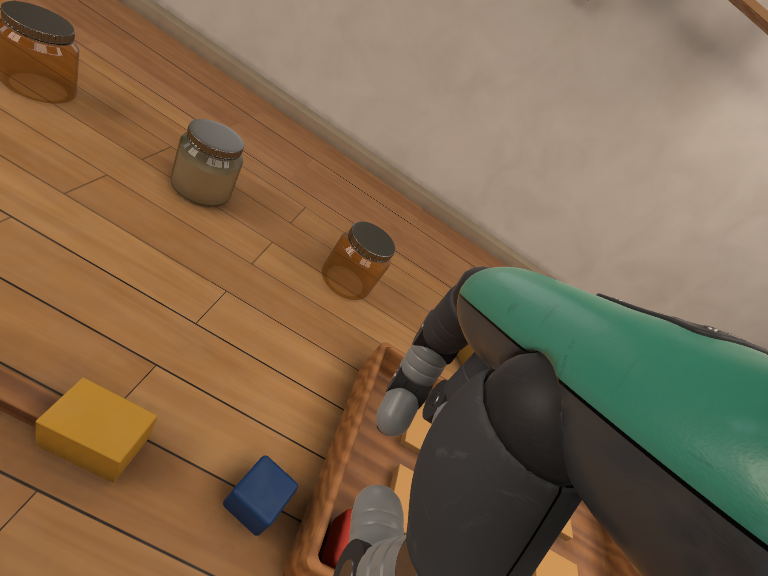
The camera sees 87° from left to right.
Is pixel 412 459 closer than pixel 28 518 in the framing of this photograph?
No

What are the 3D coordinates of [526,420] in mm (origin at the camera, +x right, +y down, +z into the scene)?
(30, 28, 87)

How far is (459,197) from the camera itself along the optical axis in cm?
313.0

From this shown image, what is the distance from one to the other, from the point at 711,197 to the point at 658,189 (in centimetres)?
33.3

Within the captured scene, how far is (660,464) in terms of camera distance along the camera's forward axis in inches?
2.49

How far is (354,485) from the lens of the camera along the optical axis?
57.9 centimetres

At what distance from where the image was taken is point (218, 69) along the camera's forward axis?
2870 millimetres

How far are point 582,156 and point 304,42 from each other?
2.039m

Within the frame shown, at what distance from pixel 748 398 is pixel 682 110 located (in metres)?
3.212

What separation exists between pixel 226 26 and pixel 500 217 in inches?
93.63

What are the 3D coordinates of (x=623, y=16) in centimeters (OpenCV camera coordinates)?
(136.0, -154.1, 231.7)

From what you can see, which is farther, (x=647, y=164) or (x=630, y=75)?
(x=647, y=164)

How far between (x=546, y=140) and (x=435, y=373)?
2.964 metres

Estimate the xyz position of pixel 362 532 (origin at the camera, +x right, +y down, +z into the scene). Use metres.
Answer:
(-0.008, 0.090, 0.151)

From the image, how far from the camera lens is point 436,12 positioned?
2506mm

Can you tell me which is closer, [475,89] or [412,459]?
[412,459]

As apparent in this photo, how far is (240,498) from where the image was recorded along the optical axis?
463 millimetres

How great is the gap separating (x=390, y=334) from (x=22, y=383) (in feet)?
1.883

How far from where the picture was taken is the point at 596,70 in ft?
8.158

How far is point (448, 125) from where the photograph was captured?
2857 mm

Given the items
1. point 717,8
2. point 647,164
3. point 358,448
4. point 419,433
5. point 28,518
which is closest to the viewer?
point 28,518

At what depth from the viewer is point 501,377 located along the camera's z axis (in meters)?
0.096

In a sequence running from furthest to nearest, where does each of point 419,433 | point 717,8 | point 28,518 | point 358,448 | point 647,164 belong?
point 647,164
point 717,8
point 419,433
point 358,448
point 28,518
